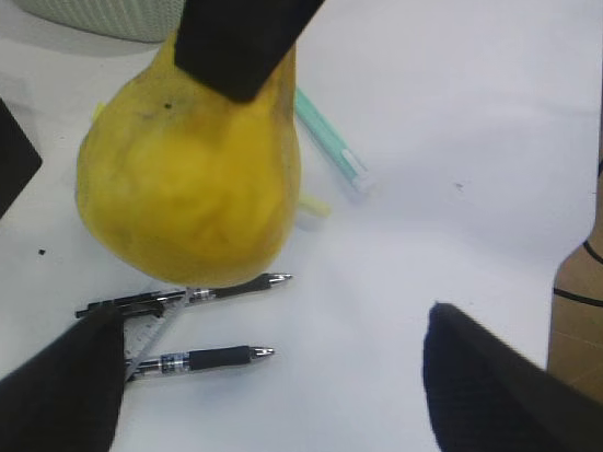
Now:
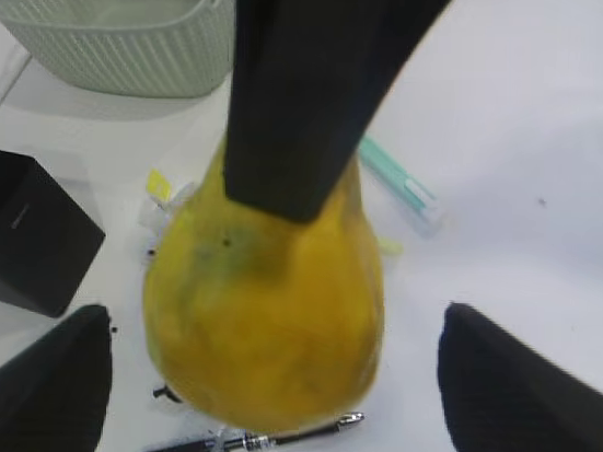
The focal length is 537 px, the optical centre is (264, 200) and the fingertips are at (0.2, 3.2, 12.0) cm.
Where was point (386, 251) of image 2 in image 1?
[315, 210]
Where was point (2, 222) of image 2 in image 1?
out of view
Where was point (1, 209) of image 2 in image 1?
out of view
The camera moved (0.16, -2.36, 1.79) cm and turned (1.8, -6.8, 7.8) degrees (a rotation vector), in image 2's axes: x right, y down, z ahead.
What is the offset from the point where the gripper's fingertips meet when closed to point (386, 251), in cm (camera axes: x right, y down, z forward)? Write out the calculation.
In image 1: (315, 210)
Lens distortion: small
Without the rotation = (315, 210) rotated by (-1.8, 6.8, -7.8) degrees = (382, 216)
Parallax in y = 216 - 251 = -35 px
Pixels from centre = 216 - 200 = 16 px
Depth = (focal length · move down - pixels from centre · move ahead) / parallax = (537 · (-2.36) - 16 · 1.79) / (-35) = (-1267.32 - 28.64) / (-35) = -1295.96 / (-35) = 37.0 cm
Right of the camera = (x - centre x) · depth / focal length = (386 - 264) · 37.0 / 537 = 8.4 cm
Down from the camera = (y - centre y) · depth / focal length = (251 - 200) · 37.0 / 537 = 3.5 cm
From the fingertips = (right, down, depth) - fingertips = (8.4, 3.5, 37.0) - (0.2, 3.2, 12.0) = (8.2, 0.3, 25.0) cm
Between the fingers? no
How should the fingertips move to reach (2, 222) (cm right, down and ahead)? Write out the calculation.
In image 1: out of view, so can't triangulate
Estimated depth ≈ 33.2 cm
Right of the camera ≈ -16.0 cm
Down from the camera ≈ 1.3 cm
From the fingertips = (right, down, depth) - fingertips = (-16.0, 1.3, 33.2) - (0.2, 3.2, 12.0) = (-16.2, -1.9, 21.2) cm
Between the fingers? no
